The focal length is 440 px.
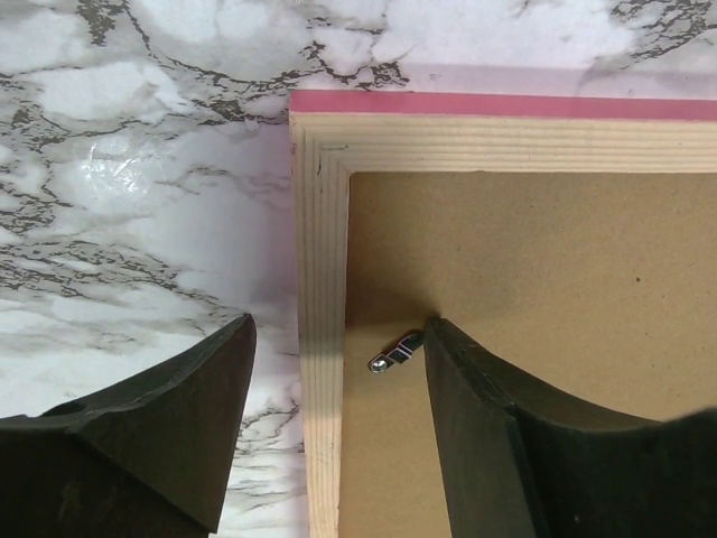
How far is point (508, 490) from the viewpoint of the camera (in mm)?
72

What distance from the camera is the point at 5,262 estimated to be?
129mm

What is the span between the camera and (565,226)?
0.445ft

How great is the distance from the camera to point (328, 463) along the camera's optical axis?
186 millimetres

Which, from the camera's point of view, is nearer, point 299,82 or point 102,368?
point 299,82

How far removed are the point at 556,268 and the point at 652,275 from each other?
37mm

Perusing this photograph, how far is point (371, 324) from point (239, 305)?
45mm

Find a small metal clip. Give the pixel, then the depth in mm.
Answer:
(394,353), 157 mm

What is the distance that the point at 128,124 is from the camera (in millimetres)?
111

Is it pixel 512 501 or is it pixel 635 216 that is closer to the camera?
pixel 512 501

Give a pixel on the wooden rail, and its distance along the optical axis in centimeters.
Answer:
(319, 280), 12.7 centimeters

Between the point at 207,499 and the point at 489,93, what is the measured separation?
125mm

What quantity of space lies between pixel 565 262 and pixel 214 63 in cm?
11.9

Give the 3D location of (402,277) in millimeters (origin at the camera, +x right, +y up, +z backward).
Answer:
(13, -1, -140)

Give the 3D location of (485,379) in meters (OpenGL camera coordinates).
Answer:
(0.026, -0.022, -0.091)

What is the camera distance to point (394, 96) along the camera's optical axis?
11.2 cm

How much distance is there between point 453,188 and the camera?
0.406ft

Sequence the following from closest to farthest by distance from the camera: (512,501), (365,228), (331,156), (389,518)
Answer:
(512,501), (331,156), (365,228), (389,518)

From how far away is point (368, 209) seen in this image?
0.124 metres
